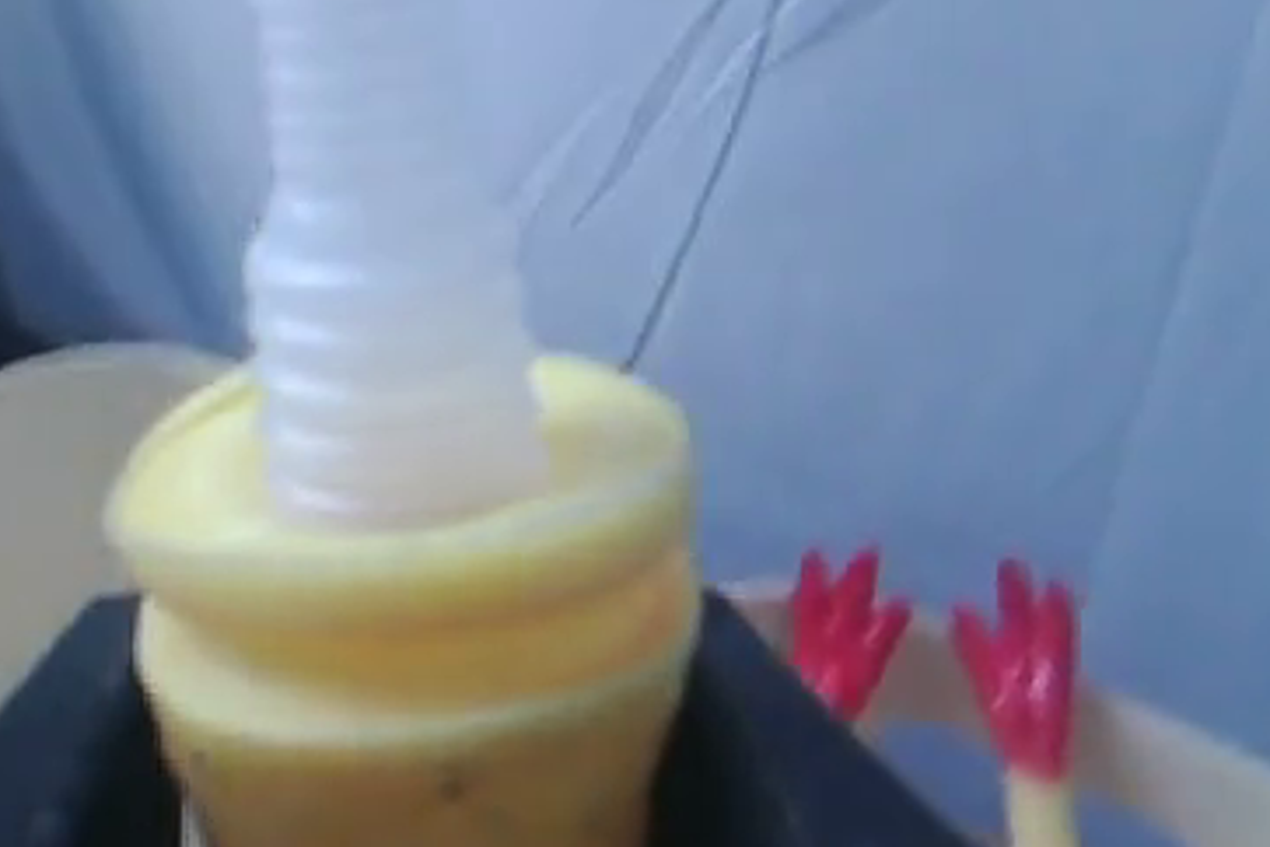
Prompt: how long the red feet near (x=1019, y=663) in real life
Options: 1.9 in | 8.2 in | 3.9 in
Response: 1.9 in

Prompt: Where along the depth axis is the red feet near (x=1019, y=663), counting from the camera?
Options: 9.4 in | 15.7 in
Response: 15.7 in

